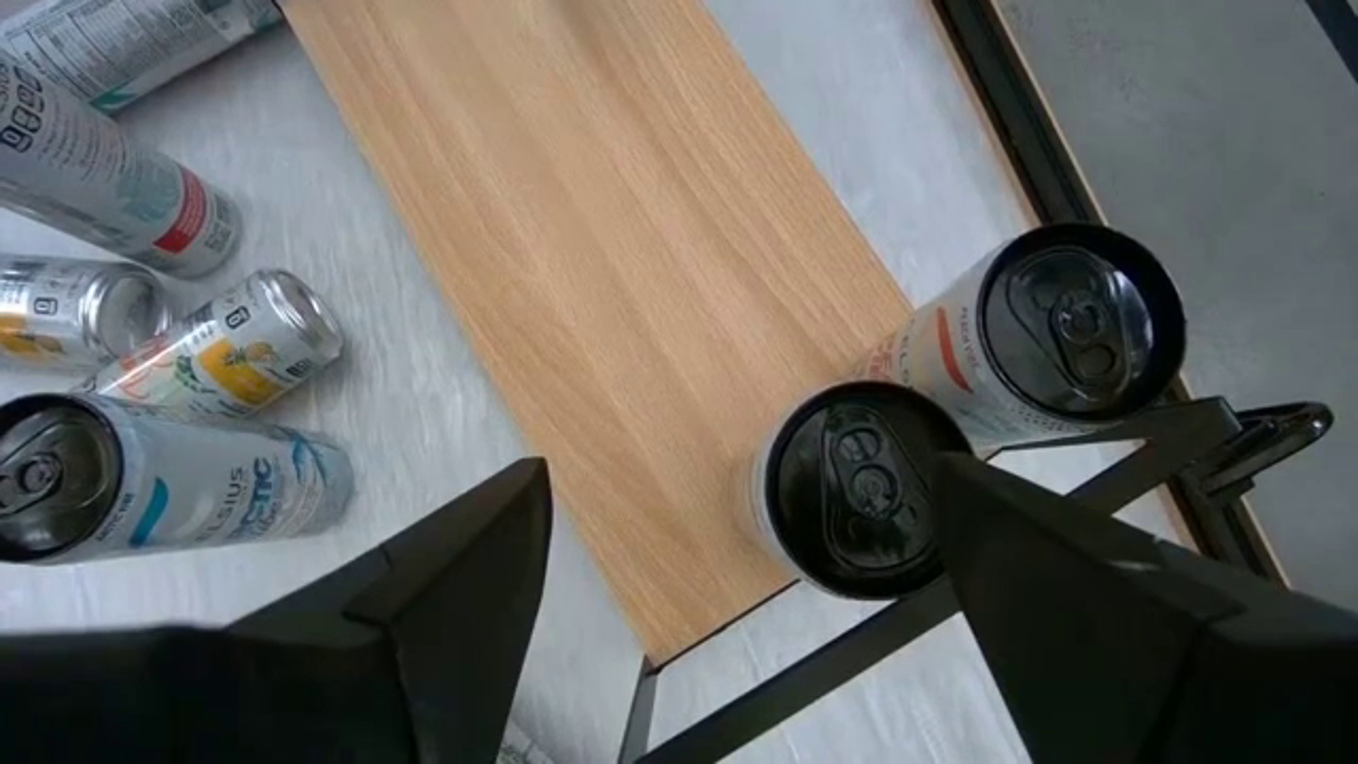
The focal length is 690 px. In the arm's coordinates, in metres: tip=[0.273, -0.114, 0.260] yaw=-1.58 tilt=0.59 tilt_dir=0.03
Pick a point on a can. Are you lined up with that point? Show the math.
Can: at (1040, 349)
Going straight down, the gripper lands at: (709, 529)
Offset right in the image: about 0.084 m
Offset up in the image: about 0.043 m
Image right, in the arm's axes = (cos(yaw), sin(yaw)) = (cos(-1.58), sin(-1.58)) = (-0.009, -1.000)
Image up, in the arm's axes = (-sin(yaw), cos(yaw)) = (1.000, -0.009)
Move = offset right * image right + offset up * image up = 0.084 * (-0.009, -1.000) + 0.043 * (1.000, -0.009) = (0.042, -0.084) m
Goal = tip + move = (0.273, -0.114) + (0.042, -0.084) = (0.315, -0.198) m
Distance to move = sqrt(0.042^2 + (-0.084)^2) = 0.094 m
Lined up (within 0.02 m)? 0.094 >= 0.02, so no
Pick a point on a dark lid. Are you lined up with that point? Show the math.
Dark lid: at (864, 436)
Going straight down, the gripper lands at: (709, 529)
Offset right in the image: about 0.036 m
Offset up in the image: about 0.019 m
Image right, in the arm's axes = (cos(yaw), sin(yaw)) = (cos(-1.58), sin(-1.58)) = (-0.009, -1.000)
Image up, in the arm's axes = (-sin(yaw), cos(yaw)) = (1.000, -0.009)
Move = offset right * image right + offset up * image up = 0.036 * (-0.009, -1.000) + 0.019 * (1.000, -0.009) = (0.019, -0.036) m
Goal = tip + move = (0.273, -0.114) + (0.019, -0.036) = (0.292, -0.150) m
Distance to move = sqrt(0.019^2 + (-0.036)^2) = 0.041 m
Lined up (within 0.02 m)? 0.041 >= 0.02, so no
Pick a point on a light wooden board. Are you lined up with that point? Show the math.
Light wooden board: at (671, 289)
Going straight down, the gripper lands at: (709, 529)
Offset right in the image: about -0.017 m
Offset up in the image: about 0.116 m
Image right, in the arm's axes = (cos(yaw), sin(yaw)) = (cos(-1.58), sin(-1.58)) = (-0.009, -1.000)
Image up, in the arm's axes = (-sin(yaw), cos(yaw)) = (1.000, -0.009)
Move = offset right * image right + offset up * image up = -0.017 * (-0.009, -1.000) + 0.116 * (1.000, -0.009) = (0.116, 0.016) m
Goal = tip + move = (0.273, -0.114) + (0.116, 0.016) = (0.389, -0.098) m
Distance to move = sqrt(0.116^2 + 0.016^2) = 0.117 m
Lined up (within 0.02 m)? 0.117 >= 0.02, so no
